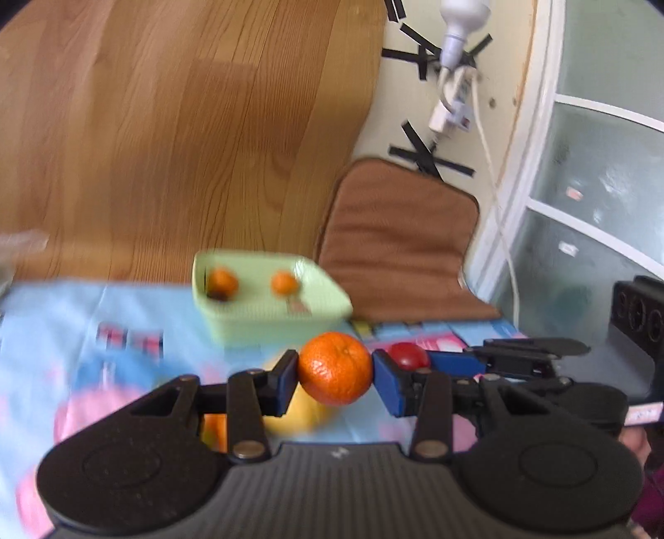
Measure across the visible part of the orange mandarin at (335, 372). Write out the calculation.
True size ~ 3.6 cm
Edges: (335, 332), (335, 406)
Apparent size = 406 - 332 = 74 px
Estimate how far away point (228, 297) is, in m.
0.386
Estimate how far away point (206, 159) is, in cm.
37.3
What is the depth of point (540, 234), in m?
0.586
